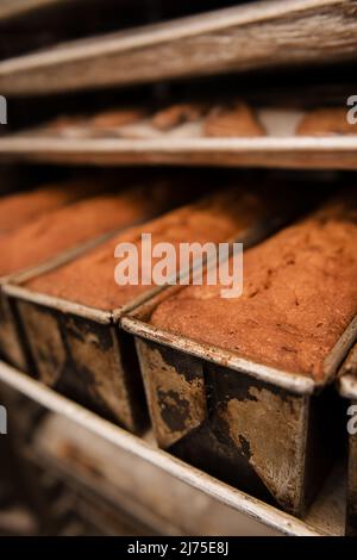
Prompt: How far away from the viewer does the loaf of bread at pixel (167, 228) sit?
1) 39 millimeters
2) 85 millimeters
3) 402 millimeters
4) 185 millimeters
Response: 3

